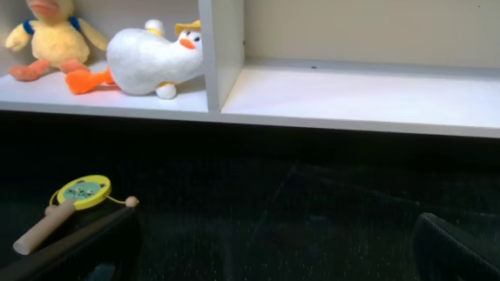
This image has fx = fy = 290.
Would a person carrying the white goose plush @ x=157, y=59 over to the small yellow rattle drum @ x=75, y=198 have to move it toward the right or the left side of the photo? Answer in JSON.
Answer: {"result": "left"}
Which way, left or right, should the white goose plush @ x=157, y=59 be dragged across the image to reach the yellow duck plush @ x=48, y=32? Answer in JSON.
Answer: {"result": "left"}
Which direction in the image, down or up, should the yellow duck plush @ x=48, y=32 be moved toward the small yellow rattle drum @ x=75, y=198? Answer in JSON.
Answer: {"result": "down"}
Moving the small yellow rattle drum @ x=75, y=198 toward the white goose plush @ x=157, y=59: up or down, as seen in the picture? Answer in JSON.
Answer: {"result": "up"}
